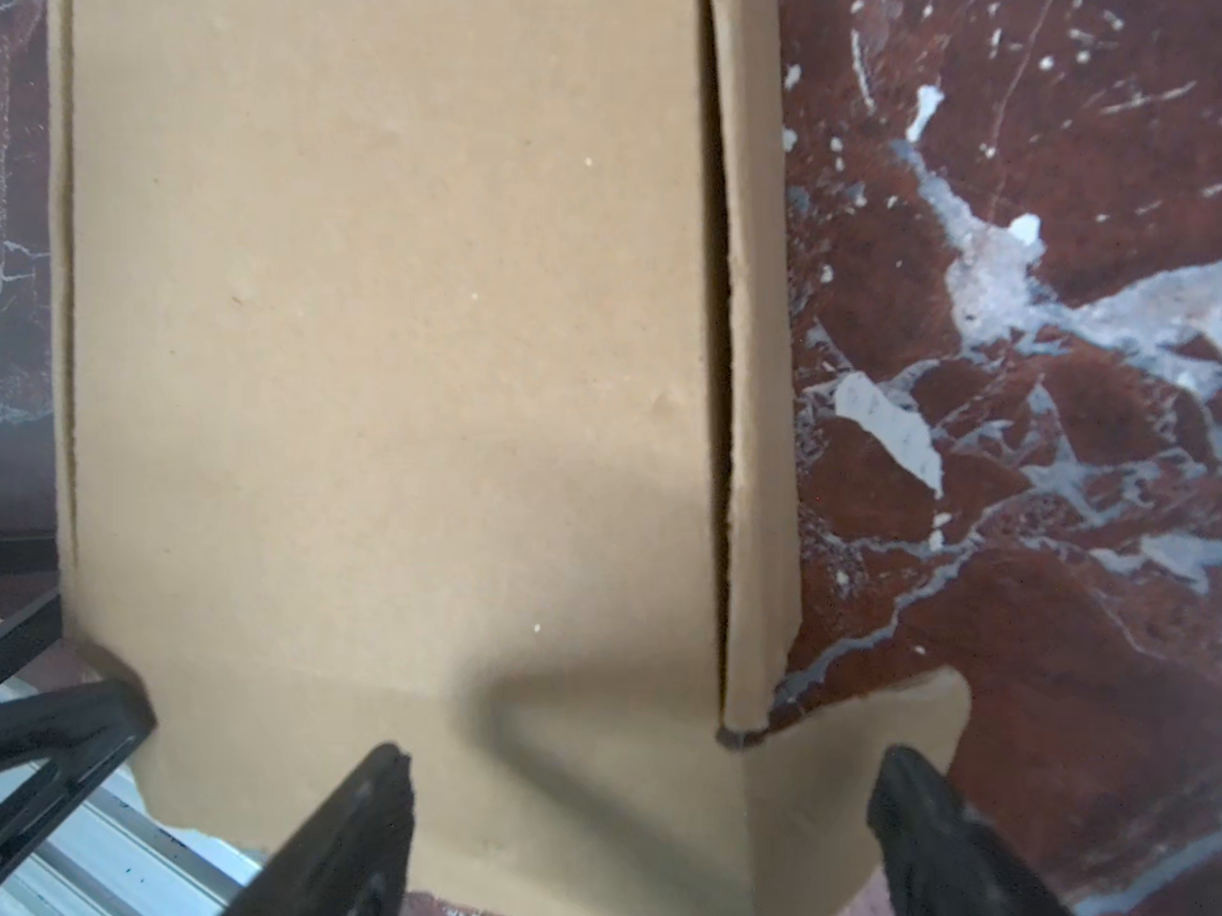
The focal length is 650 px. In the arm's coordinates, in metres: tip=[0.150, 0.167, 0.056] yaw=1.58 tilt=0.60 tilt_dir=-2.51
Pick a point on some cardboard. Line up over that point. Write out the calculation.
Cardboard: at (419, 231)
Going straight down, the gripper lands at: (654, 755)
Gap right in the picture ≈ -0.041 m
Gap up in the picture ≈ 0.078 m
Picture right, in the arm's axes = (cos(yaw), sin(yaw)) = (cos(1.58), sin(1.58)) = (-0.009, 1.000)
Picture up, in the arm's axes = (-sin(yaw), cos(yaw)) = (-1.000, -0.009)
Move = gap right · picture right + gap up · picture up = -0.041 · (-0.009, 1.000) + 0.078 · (-1.000, -0.009) = (-0.078, -0.042) m
New position = tip + move = (0.150, 0.167) + (-0.078, -0.042) = (0.072, 0.125) m
Distance to move = √((-0.078)² + (-0.042)²) = 0.089 m
Lined up already (within 0.02 m)? 0.089 ≥ 0.02, so no
